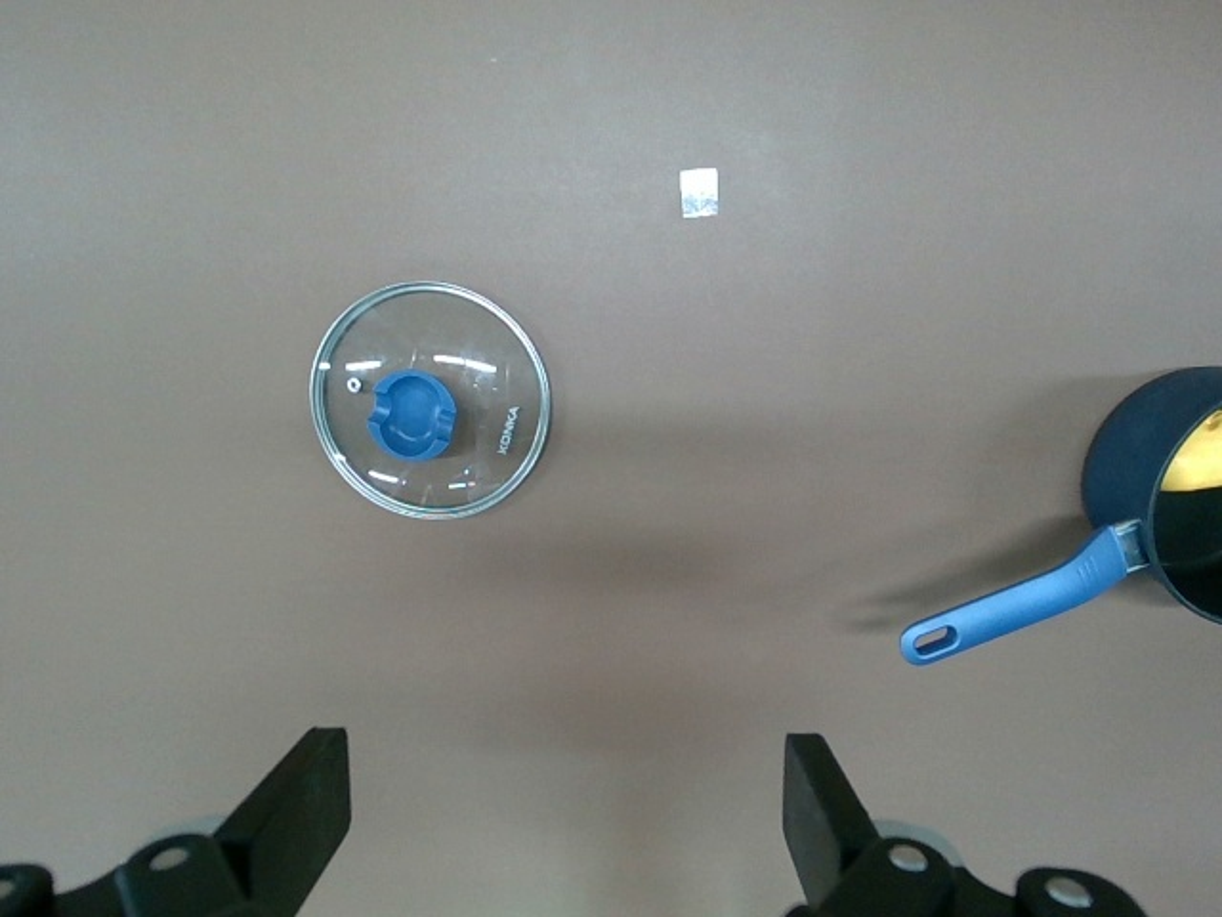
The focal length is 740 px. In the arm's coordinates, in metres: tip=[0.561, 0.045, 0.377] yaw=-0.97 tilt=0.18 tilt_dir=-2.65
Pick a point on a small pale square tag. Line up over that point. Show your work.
Small pale square tag: at (699, 191)
Spot straight below the gripper: (612, 411)
Gap right in the picture ≈ 0.062 m
Gap up in the picture ≈ 0.149 m
Picture right, in the arm's axes = (cos(yaw), sin(yaw)) = (cos(-0.97), sin(-0.97)) = (0.565, -0.825)
Picture up, in the arm's axes = (-sin(yaw), cos(yaw)) = (0.825, 0.565)
Move = gap right × picture right + gap up × picture up = 0.062 × (0.565, -0.825) + 0.149 × (0.825, 0.565) = (0.158, 0.033) m
New position = tip + move = (0.561, 0.045) + (0.158, 0.033) = (0.719, 0.078) m
Length of the move = √(0.158² + 0.033²) = 0.161 m
Lined up to begin with (within 0.02 m)? 0.161 ≥ 0.02, so no
